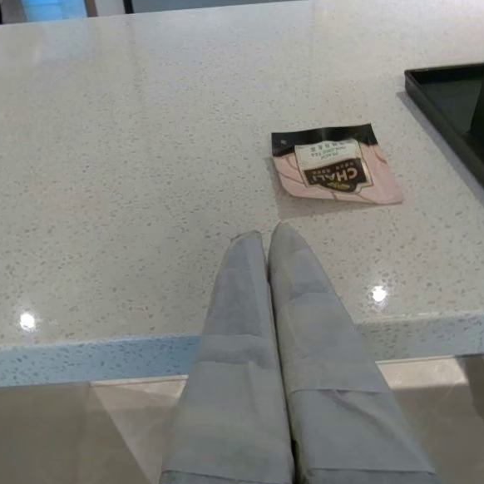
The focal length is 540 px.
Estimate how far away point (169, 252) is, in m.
0.379
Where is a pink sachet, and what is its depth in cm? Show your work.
Location: (332, 165)
Opposite edges: (278, 173), (388, 163)
Size in pixels = sqrt((388 - 278)**2 + (173 - 163)**2) = 110 px
True size ~ 8.8 cm
Distance from the camera = focal length * true size / size in pixels = 540 * 8.8 / 110 = 43.2 cm
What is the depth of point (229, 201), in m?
0.414
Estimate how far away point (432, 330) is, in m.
0.318
